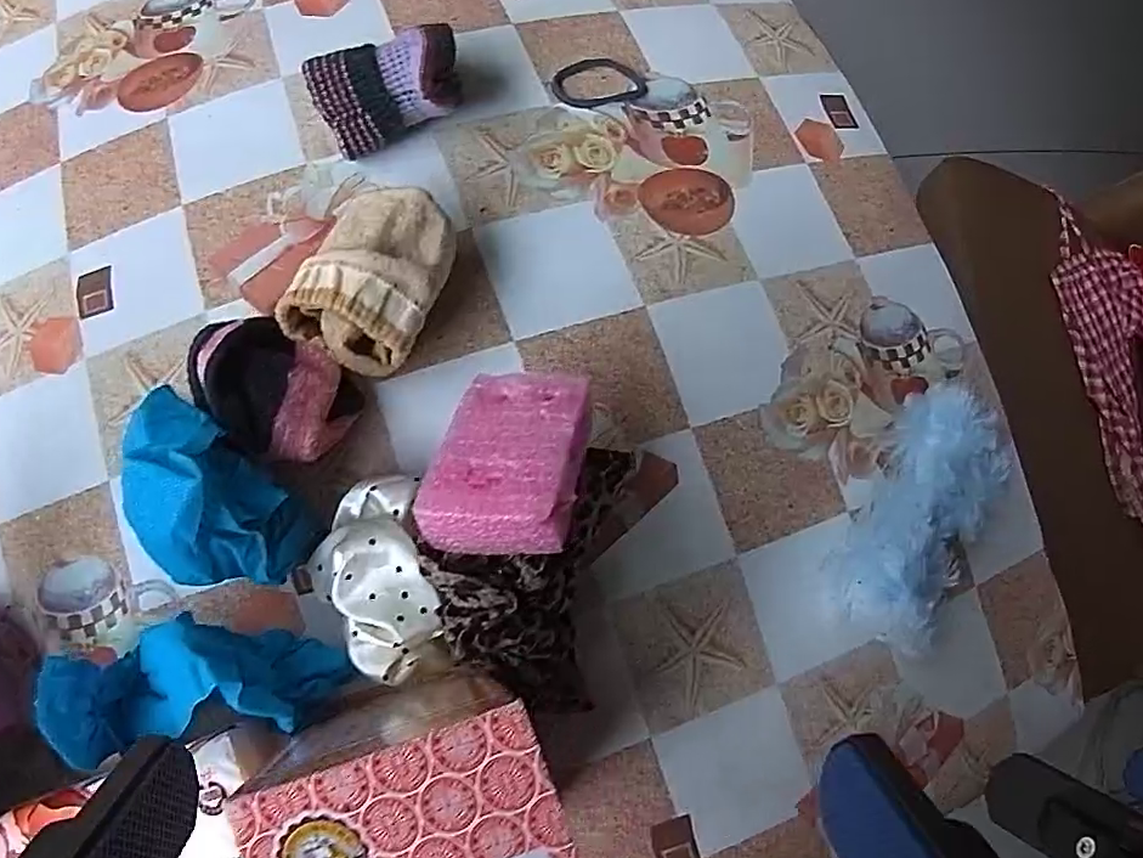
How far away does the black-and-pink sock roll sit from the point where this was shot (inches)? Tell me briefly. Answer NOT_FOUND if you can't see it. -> Maybe 11.1 in.
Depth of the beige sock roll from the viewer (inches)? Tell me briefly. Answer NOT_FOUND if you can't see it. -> It's about 10.6 in away.
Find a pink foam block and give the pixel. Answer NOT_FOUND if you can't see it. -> (515, 461)
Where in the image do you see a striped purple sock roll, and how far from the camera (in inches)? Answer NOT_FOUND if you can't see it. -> (382, 90), 11.6 in
